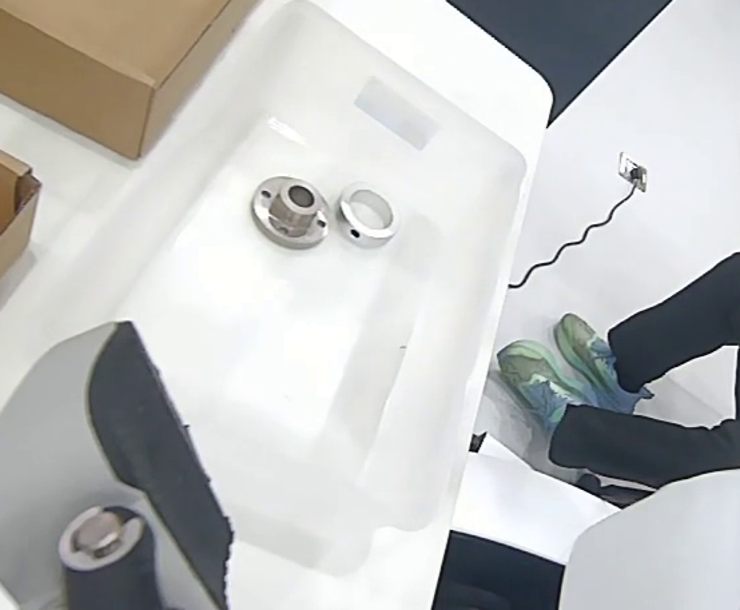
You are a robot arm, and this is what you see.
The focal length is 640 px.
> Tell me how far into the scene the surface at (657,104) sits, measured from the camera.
approx. 2459 millimetres
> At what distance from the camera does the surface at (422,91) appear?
approx. 461 millimetres
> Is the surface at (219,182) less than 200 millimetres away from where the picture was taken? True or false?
false
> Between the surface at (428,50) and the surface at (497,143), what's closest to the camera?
the surface at (497,143)
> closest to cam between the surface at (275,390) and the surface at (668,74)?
the surface at (275,390)
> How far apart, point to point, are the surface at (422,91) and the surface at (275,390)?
approx. 231 millimetres
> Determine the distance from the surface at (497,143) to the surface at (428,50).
approx. 222 millimetres
